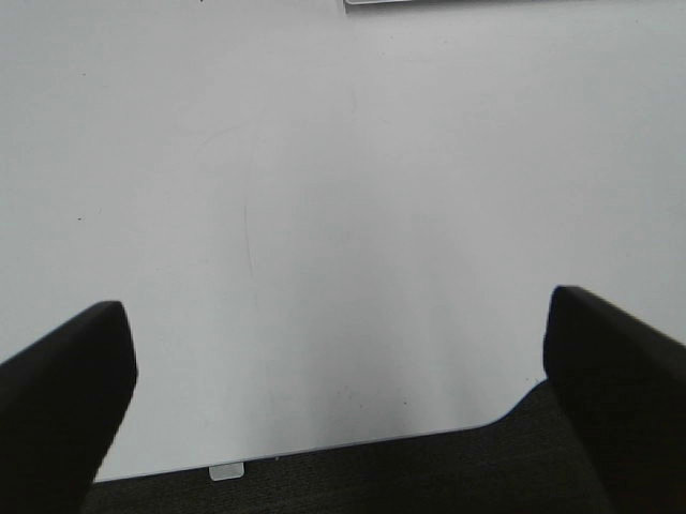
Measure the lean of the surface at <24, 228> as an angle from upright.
90°.

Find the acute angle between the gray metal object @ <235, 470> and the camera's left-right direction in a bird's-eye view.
5°.

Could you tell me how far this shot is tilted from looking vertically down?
22°.

